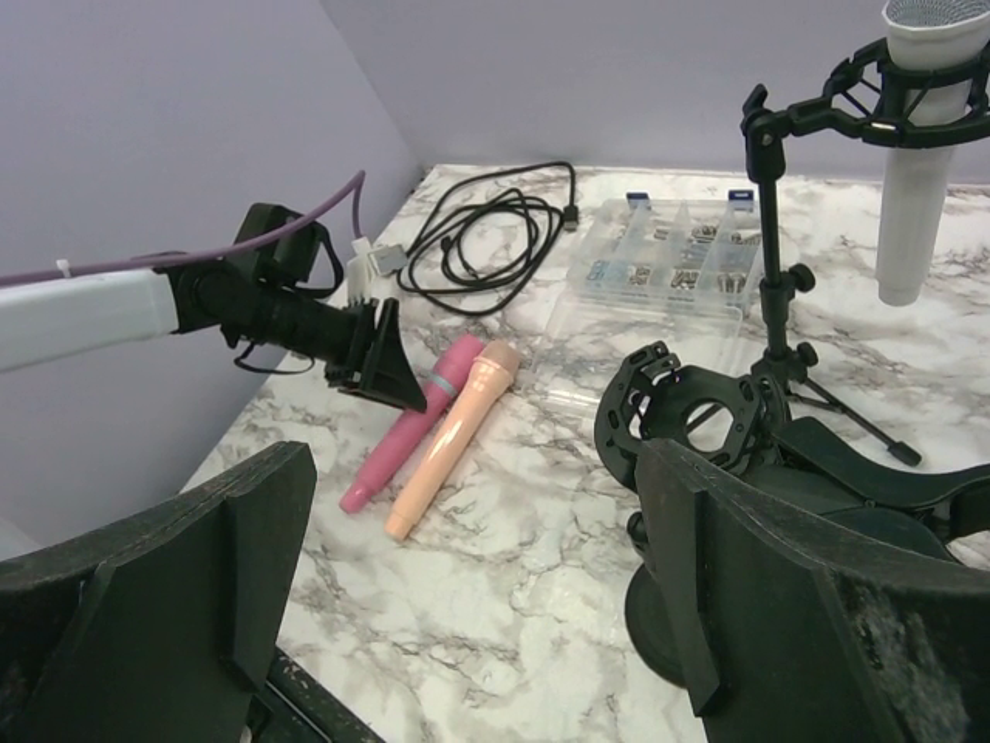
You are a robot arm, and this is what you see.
If the image were rotated 180 degrees, which side would the white microphone be on, left or right? Answer in JSON. Answer: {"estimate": "left"}
Suppose the planner flips the frame vertically. Which side, left or right, holds the white microphone? Answer in JSON. Answer: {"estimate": "right"}
Would the round-based stand at column 647, row 623 sit on the left once the photo is rotated through 180 degrees? Answer in JSON. Answer: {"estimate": "yes"}
